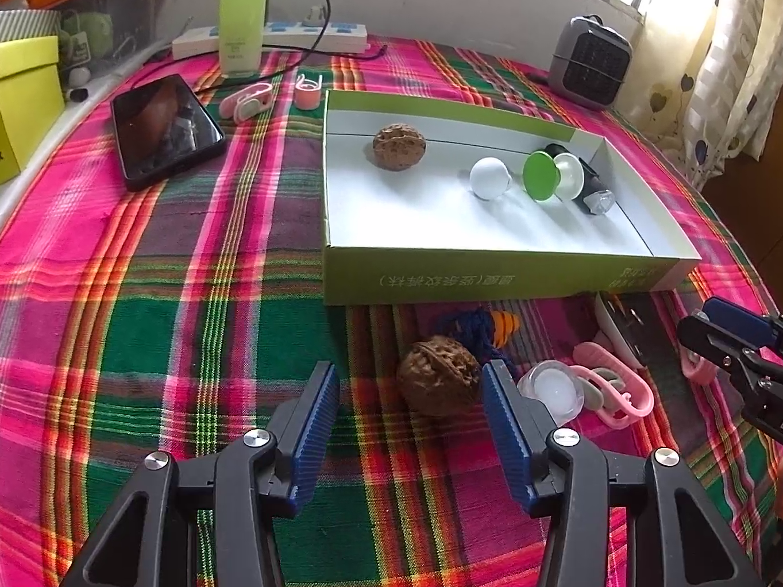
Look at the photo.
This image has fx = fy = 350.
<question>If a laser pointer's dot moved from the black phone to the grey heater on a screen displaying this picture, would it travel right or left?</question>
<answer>Right</answer>
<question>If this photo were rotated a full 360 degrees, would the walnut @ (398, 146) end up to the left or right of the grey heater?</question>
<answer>Left</answer>
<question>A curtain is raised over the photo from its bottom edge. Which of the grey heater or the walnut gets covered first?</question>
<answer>The walnut</answer>
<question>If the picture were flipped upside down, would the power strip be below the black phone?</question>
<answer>Yes</answer>
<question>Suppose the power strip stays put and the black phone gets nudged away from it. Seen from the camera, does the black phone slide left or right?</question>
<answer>Left</answer>
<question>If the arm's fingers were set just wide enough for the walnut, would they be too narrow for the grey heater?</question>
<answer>Yes</answer>
